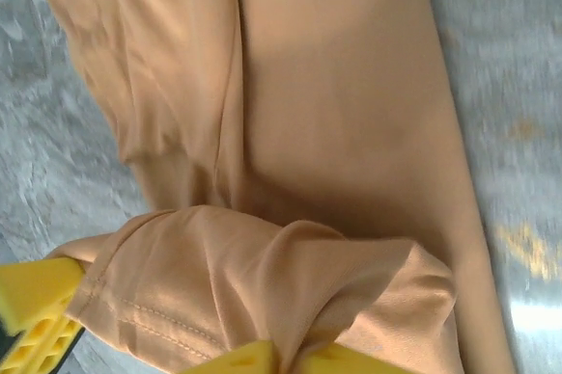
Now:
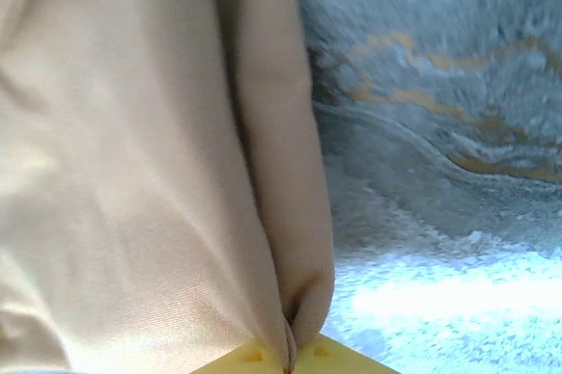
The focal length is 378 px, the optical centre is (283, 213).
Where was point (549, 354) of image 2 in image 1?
out of view
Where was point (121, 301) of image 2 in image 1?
hidden
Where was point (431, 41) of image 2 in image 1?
out of view
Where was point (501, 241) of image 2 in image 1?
out of view
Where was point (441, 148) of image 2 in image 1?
out of view
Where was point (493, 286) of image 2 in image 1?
out of view
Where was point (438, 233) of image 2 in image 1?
out of view
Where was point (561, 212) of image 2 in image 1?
out of view
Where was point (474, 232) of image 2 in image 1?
out of view
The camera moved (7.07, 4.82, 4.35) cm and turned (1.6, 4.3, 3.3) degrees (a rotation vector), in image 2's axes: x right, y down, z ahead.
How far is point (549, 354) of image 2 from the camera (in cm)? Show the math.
In image 1: out of view, so can't triangulate
Estimated depth ≈ 9.2 cm
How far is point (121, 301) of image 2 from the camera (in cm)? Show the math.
In image 1: hidden, so can't triangulate
Estimated depth ≈ 13.8 cm
